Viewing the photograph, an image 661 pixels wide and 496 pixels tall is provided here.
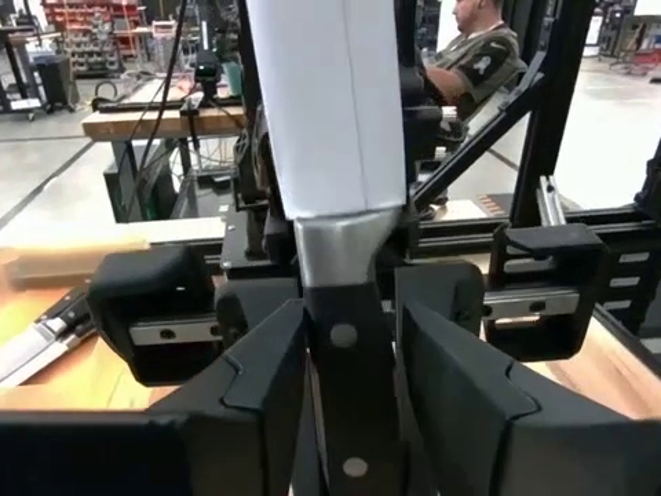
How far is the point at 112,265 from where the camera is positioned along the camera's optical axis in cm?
16.3

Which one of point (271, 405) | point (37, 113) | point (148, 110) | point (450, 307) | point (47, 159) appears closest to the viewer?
point (271, 405)

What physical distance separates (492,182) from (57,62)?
4640 mm

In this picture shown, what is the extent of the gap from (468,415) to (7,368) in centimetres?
48.8

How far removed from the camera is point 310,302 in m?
0.10

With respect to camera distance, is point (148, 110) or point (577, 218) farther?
point (148, 110)

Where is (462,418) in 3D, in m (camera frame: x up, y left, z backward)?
(-0.028, -0.022, -0.074)

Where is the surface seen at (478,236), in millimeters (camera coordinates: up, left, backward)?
(17, -216, -659)

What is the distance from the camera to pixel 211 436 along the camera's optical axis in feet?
0.12

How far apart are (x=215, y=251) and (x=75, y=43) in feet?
17.90

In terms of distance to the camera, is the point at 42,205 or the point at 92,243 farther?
the point at 42,205

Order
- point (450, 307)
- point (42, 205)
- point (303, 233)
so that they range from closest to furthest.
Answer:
point (303, 233) → point (450, 307) → point (42, 205)

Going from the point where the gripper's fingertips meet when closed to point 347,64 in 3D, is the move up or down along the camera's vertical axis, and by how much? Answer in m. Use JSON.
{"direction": "up", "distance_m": 0.055}

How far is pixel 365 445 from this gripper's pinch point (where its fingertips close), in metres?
0.03

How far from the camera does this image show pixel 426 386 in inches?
3.51

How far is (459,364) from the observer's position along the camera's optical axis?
0.245ft

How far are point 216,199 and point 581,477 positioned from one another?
8.672 feet

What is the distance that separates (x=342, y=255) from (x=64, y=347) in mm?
464

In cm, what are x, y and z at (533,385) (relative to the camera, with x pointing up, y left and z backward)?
(-2.1, -3.1, -6.8)

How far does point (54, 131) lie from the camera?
4.45 metres

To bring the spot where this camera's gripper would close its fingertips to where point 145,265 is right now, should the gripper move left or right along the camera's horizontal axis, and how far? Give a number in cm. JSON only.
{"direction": "left", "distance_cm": 7.4}

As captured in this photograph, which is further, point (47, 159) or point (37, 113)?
point (37, 113)

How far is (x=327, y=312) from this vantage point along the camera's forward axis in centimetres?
9.7

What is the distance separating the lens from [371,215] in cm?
9.3

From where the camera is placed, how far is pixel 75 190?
317.6cm

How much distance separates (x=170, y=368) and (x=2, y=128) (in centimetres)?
562.1

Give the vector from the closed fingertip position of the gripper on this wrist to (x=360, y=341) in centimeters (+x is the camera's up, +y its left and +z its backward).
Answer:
(0.0, 0.0, 1.2)
